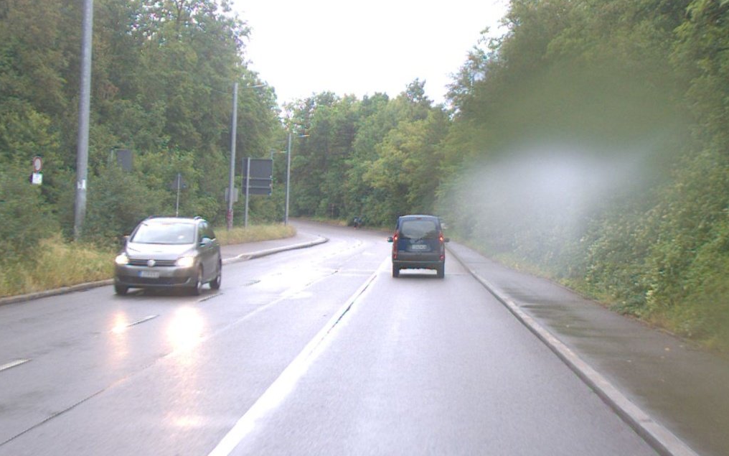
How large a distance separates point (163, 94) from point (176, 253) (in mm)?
42624

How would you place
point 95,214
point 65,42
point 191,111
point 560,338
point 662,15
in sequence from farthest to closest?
point 191,111, point 65,42, point 95,214, point 662,15, point 560,338

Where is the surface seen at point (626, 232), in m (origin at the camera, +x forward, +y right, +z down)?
(20.79, 4.77, 0.08)

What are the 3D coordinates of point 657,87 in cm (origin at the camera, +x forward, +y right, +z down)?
(2079, 535, -243)

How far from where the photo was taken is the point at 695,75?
20.6m

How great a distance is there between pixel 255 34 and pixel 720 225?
195 ft

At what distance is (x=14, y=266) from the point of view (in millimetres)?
22367

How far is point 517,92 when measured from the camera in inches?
1771

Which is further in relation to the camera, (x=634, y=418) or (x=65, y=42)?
(x=65, y=42)

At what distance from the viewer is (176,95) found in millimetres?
66206

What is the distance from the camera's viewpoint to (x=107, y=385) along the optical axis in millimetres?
10779

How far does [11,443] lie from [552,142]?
36191 millimetres

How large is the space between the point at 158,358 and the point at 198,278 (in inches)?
472

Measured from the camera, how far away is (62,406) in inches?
384

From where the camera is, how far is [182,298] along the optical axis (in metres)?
22.9

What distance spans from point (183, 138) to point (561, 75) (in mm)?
35170

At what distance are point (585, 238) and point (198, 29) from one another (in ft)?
158

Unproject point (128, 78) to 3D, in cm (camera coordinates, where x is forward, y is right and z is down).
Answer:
(6436, -1278, -777)

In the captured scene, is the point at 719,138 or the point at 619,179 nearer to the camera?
the point at 719,138

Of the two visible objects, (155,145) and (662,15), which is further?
(155,145)

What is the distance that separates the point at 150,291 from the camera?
982 inches

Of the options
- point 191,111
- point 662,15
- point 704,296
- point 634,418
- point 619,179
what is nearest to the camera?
point 634,418

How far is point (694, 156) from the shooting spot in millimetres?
20245
